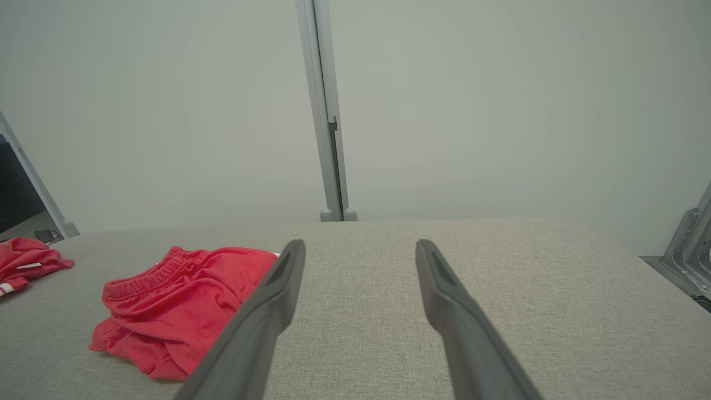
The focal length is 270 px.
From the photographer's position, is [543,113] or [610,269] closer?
[610,269]

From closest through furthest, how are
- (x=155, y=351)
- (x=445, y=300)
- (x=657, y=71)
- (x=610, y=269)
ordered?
1. (x=445, y=300)
2. (x=155, y=351)
3. (x=610, y=269)
4. (x=657, y=71)

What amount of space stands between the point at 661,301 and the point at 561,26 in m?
0.582

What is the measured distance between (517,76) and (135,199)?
3.756 ft

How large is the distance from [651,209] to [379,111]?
782 millimetres

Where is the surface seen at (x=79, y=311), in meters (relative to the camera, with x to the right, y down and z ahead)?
(-0.341, 0.111, 0.325)

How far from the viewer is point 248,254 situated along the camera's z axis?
1.082ft

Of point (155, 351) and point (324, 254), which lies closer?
point (155, 351)

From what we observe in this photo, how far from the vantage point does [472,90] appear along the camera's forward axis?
635mm

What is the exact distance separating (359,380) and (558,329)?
19.5 centimetres

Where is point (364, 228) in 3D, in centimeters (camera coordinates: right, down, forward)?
(1.5, 1.0, 46.2)

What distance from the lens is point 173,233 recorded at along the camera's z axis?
516mm

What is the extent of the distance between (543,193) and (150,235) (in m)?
0.930

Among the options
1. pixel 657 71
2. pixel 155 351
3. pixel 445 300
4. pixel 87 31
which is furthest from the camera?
pixel 87 31

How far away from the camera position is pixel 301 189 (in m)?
0.811

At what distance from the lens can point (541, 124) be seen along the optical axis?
0.649 metres

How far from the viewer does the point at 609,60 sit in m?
0.569

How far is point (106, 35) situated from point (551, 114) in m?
1.112

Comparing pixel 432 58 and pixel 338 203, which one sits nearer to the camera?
pixel 432 58

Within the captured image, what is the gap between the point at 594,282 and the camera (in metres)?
0.307

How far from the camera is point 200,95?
27.87 inches

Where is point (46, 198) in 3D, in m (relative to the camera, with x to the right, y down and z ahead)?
(-1.049, -0.082, 0.886)

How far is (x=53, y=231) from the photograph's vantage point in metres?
1.228
